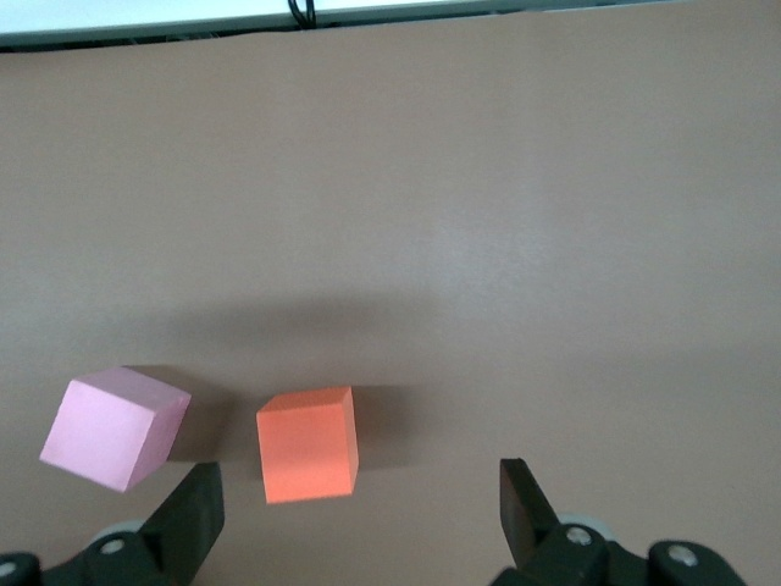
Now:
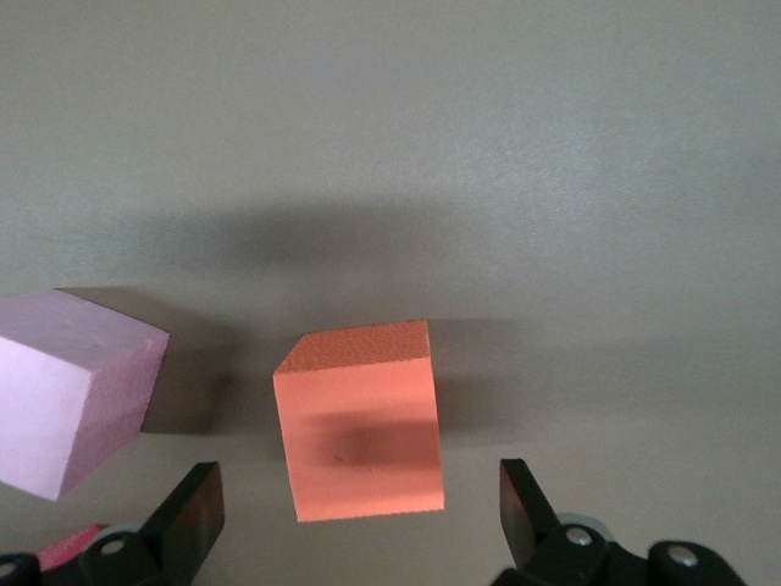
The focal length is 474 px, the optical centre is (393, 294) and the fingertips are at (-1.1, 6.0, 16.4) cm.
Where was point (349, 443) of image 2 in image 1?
[298, 454]
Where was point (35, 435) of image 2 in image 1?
[117, 449]
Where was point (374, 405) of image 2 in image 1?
[313, 431]
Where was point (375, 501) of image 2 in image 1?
[311, 488]
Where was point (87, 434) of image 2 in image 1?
[145, 451]
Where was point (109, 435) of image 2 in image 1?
[153, 456]
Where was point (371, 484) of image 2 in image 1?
[310, 478]
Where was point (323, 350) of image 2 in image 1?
[286, 401]
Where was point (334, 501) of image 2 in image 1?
[288, 489]
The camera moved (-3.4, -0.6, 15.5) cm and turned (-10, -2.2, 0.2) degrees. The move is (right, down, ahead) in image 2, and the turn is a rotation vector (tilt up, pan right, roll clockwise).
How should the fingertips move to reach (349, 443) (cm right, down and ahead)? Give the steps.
Match in image 1: (298, 454)
Lens distortion: small
With the camera's turn undone = (298, 454) rotated by (10, 2.2, -0.2) degrees = (321, 366)
Disparity in y = 366 - 443 = -77 px
Pixels from centre = 366 - 294 = 72 px
Depth = (focal length * move down - pixels from centre * move ahead) / disparity = (474 * (-0.6) - 72 * 15.5) / (-77) = (-284.4 - 1116) / (-77) = -1400.4 / (-77) = 18.2 cm
Right of the camera = (x - centre x) * depth / focal length = (349 - 393) * 18.2 / 474 = -1.7 cm
Down from the camera = (y - centre y) * depth / focal length = (443 - 294) * 18.2 / 474 = 5.7 cm
Offset = (right, down, depth) - fingertips = (-1.7, 5.7, 18.2) - (-1.1, 6.0, 16.4) = (-0.6, -0.3, 1.8) cm
Between the fingers? no
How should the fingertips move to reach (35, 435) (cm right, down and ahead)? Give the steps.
Match in image 1: (117, 449)
Lens distortion: small
With the camera's turn undone = (117, 449) rotated by (10, 2.2, -0.2) degrees = (151, 360)
Disparity in x = 151 - 35 = 116 px
Pixels from centre = 151 - 393 = -242 px
Depth = (focal length * move right - pixels from centre * move ahead) / disparity = (474 * (-3.4) - (-242) * 15.5) / 116 = (-1611.6 - (-3751)) / 116 = 2139.4 / 116 = 18.4 cm
Right of the camera ≈ -14.1 cm
Down from the camera ≈ 5.5 cm
Offset = (right, down, depth) - fingertips = (-14.1, 5.5, 18.4) - (-1.1, 6.0, 16.4) = (-13.0, -0.5, 2.0) cm
Between the fingers? no
